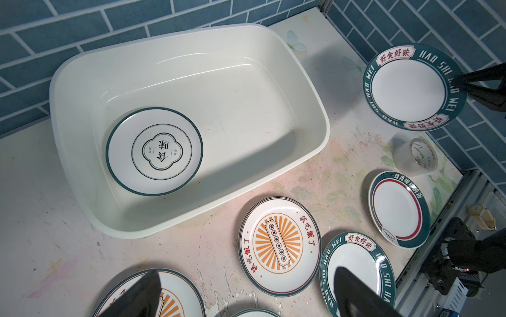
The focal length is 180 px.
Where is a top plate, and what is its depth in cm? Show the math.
Pixel: (153, 150)
Edges: (154, 107), (154, 195)
Apparent span = 195 − 107 = 88 px
True span ≈ 18.1 cm
Depth = focal length × true span ÷ apparent span = 180 × 18.1 ÷ 88 = 37.0 cm
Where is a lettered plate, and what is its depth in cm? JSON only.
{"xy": [412, 95], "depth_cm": 34.8}
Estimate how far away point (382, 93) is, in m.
0.341
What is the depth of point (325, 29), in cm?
59.2
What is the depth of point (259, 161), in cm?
41.3
